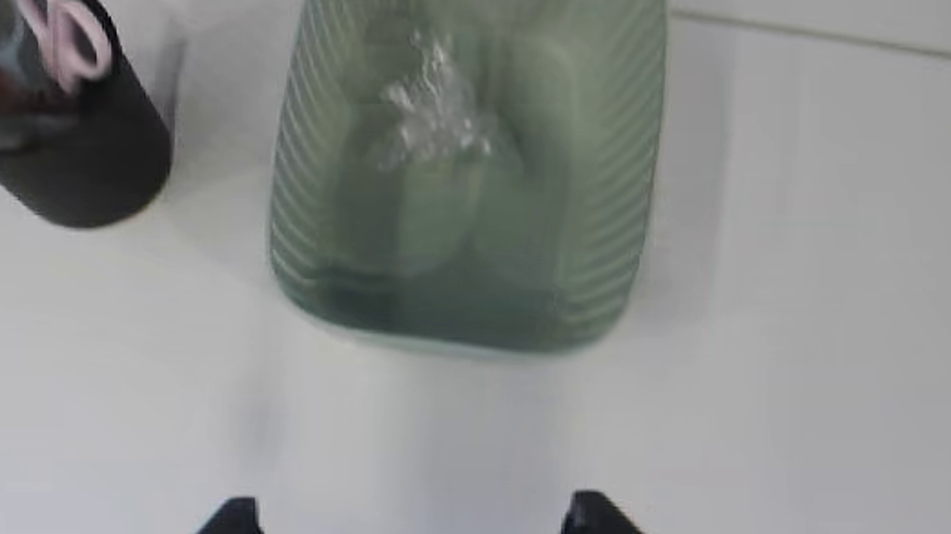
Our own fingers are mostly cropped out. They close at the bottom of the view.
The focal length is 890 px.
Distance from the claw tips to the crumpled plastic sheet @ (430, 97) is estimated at 36.6 centimeters.
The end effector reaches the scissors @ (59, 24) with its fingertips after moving 13.2 centimeters left, 3.7 centimeters up and 27.6 centimeters forward.
